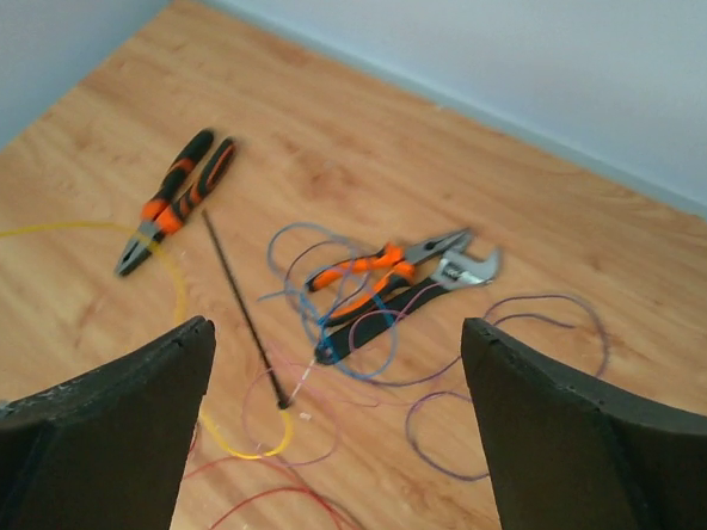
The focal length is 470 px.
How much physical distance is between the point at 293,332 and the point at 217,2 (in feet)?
1.824

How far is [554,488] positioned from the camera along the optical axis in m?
0.087

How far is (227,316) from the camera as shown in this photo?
45.4cm

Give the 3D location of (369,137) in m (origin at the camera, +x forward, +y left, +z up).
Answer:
(0.525, -0.018, 0.143)

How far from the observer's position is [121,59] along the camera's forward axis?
0.669 m

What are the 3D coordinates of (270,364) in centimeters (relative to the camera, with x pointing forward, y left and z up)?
(42.5, 7.7, -9.2)

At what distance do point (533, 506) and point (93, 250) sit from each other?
54.3 centimetres

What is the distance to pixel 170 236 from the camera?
1.671 feet

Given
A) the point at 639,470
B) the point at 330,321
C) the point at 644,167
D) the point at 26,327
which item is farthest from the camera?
the point at 26,327

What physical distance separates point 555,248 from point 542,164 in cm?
9.7

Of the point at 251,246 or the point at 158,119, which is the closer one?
the point at 251,246

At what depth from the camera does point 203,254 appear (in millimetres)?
492

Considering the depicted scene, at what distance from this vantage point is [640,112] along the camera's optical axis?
0.407m

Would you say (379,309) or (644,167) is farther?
(644,167)

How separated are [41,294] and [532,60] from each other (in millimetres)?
567

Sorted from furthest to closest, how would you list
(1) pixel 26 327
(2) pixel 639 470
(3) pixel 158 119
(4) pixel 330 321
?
1. (3) pixel 158 119
2. (1) pixel 26 327
3. (4) pixel 330 321
4. (2) pixel 639 470

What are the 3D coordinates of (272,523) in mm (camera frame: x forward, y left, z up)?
(366, 65, -207)

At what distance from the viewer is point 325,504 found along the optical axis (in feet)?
1.204

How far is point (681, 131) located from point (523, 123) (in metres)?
0.146

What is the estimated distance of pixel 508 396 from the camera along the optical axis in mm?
111

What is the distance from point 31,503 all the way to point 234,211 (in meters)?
0.466

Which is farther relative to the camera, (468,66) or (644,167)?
(468,66)

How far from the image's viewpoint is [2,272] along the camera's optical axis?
52.6 cm
